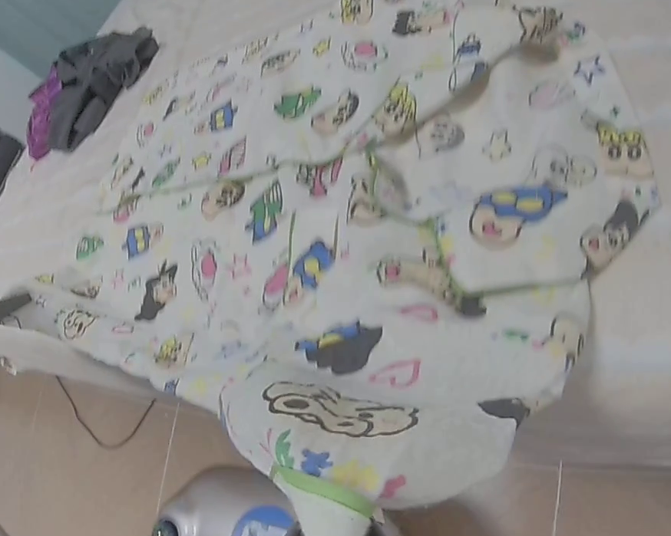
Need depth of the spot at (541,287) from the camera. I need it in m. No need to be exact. approximately 0.20 m
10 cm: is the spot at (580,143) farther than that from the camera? yes
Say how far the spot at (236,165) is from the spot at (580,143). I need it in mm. approximately 291 mm
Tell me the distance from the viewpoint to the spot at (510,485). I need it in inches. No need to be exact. approximately 20 in
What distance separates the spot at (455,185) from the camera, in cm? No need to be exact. approximately 25 cm
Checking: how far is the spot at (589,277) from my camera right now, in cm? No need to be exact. approximately 20 cm
